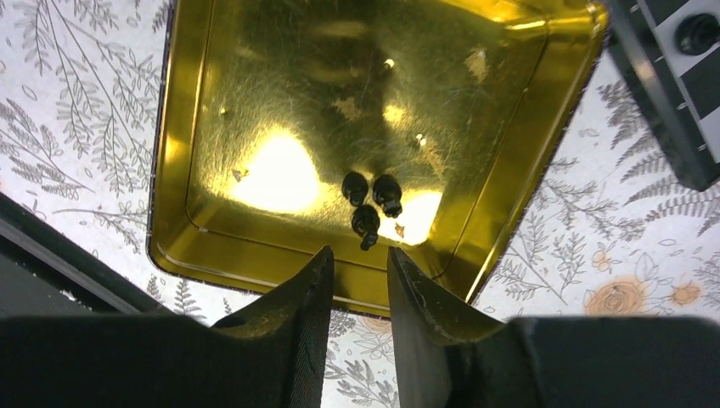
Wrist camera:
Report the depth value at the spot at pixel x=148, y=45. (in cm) 18.6
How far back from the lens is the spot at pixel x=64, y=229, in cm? 22.2
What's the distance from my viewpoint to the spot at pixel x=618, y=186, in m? 0.237
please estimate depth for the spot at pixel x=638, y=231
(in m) 0.251
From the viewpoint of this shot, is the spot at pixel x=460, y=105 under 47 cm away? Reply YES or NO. YES
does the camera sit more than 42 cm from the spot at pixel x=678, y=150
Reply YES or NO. NO
